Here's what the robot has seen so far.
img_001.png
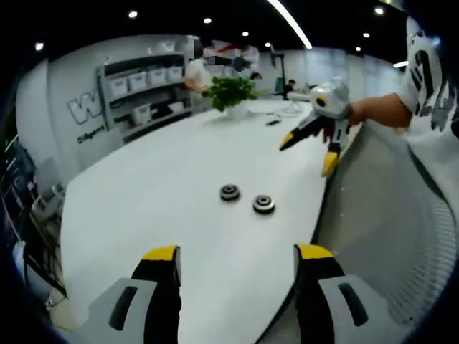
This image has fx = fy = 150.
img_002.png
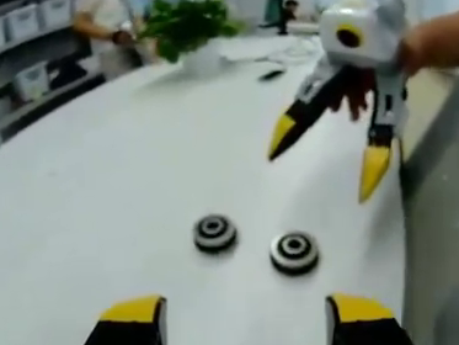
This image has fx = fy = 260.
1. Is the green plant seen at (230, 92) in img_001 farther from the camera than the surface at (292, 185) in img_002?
Yes.
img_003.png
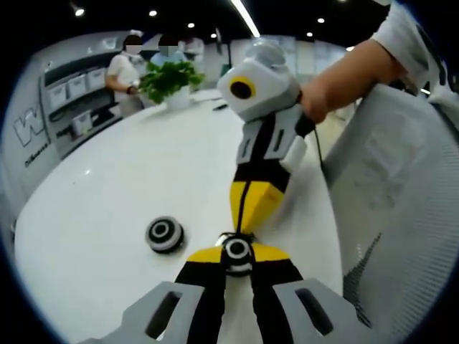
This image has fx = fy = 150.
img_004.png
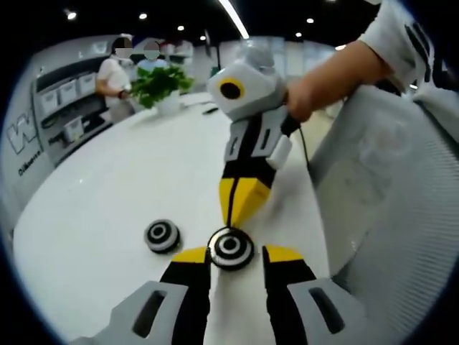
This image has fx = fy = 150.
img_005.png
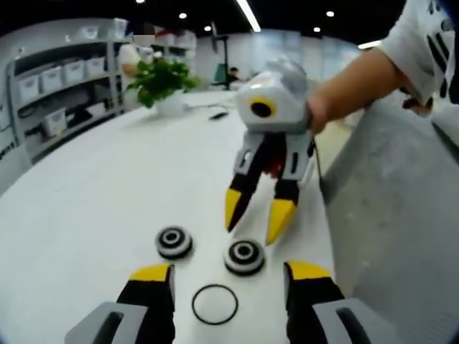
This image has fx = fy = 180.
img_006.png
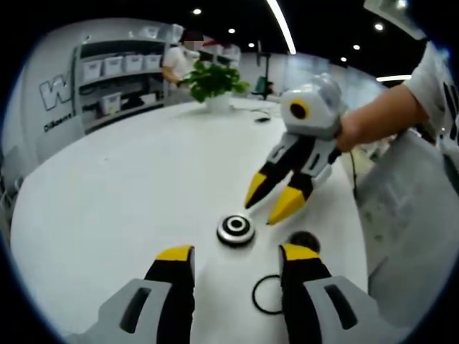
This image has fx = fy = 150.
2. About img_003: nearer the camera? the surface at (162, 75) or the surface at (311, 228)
The surface at (311, 228).
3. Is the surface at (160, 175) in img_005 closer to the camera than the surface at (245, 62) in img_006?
Yes.
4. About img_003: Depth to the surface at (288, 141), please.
123 millimetres.
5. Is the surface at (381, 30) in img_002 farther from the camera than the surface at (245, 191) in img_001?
No.
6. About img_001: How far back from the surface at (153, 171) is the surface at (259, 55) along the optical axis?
3703 millimetres.
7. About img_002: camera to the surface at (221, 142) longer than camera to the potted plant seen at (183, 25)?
No.
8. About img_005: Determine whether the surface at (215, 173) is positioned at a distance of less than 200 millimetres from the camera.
No.
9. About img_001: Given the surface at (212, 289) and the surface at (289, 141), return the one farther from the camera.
The surface at (289, 141).
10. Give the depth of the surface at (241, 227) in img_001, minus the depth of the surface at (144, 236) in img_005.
59 millimetres.
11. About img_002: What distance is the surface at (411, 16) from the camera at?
3323 millimetres.
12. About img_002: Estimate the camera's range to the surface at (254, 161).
373 millimetres.
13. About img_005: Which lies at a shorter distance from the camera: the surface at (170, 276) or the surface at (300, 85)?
The surface at (170, 276).
